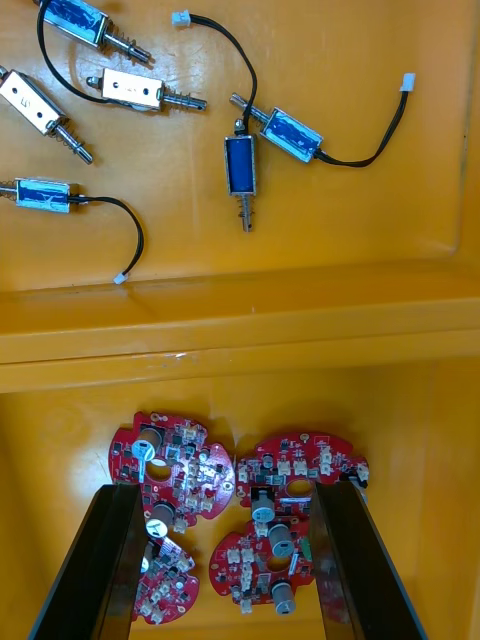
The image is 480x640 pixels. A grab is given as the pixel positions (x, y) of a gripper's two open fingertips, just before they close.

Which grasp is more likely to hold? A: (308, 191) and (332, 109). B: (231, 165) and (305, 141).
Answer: A

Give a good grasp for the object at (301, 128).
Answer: [[208, 179], [330, 127]]

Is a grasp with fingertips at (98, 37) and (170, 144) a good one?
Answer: No

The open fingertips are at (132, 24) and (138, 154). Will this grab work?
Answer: No

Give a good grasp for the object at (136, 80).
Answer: [[81, 102], [217, 80]]

